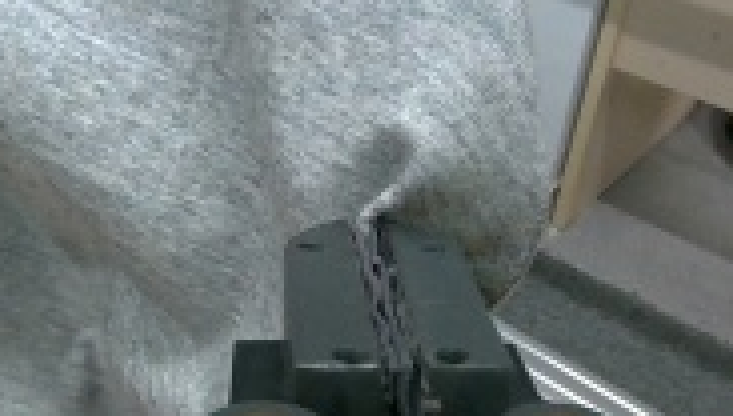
[request] From the camera, how far is the spot at x=630, y=178?
[reply] 172.1 cm.
[request] From the camera, how far is the spot at x=70, y=310?
[reply] 17.0 cm.
[request] From the camera, how far is the spot at x=306, y=386?
[reply] 7.9 cm.
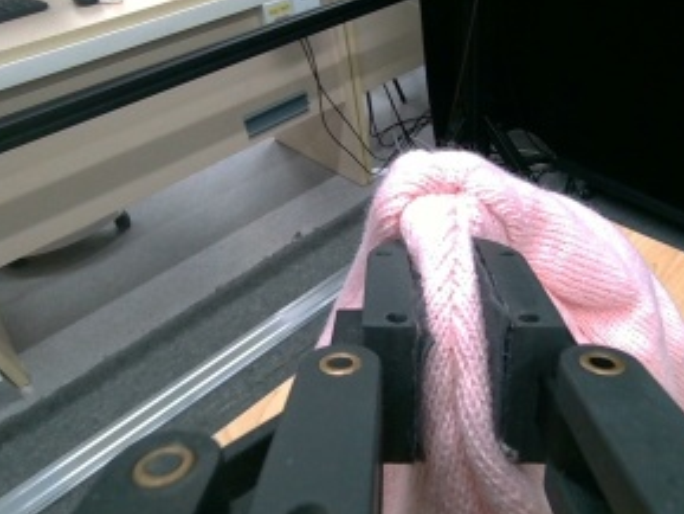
[request] From the camera, how far is the spot at x=389, y=377?
[reply] 8.1 cm.
[request] From the camera, how far is the spot at x=663, y=22?
[reply] 107.9 cm.
[request] From the camera, how far is the spot at x=493, y=60?
[reply] 152.9 cm.
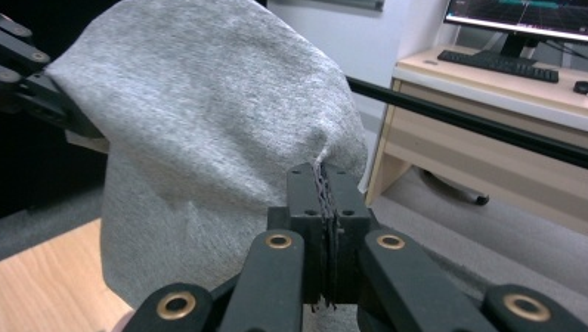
[request] From the camera, how far is the spot at x=404, y=43?
[reply] 126.9 cm.
[request] From the camera, how far is the spot at x=494, y=101?
[reply] 110.6 cm.
[request] From the camera, how far is the spot at x=325, y=126?
[reply] 13.2 cm.
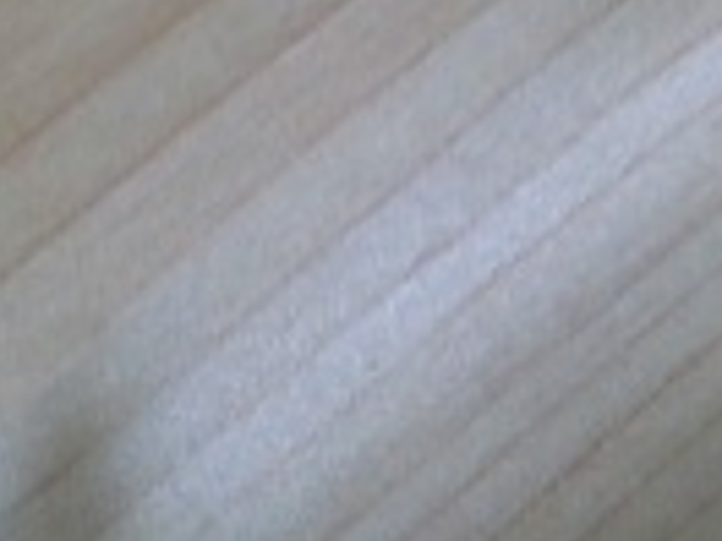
[request] From the camera, how far is the spot at x=298, y=79?
[reply] 13.0 cm.
[request] From the camera, how far is the spot at x=73, y=336?
[reply] 12.2 cm.
[request] From the camera, how far is the spot at x=598, y=24?
[reply] 13.2 cm.
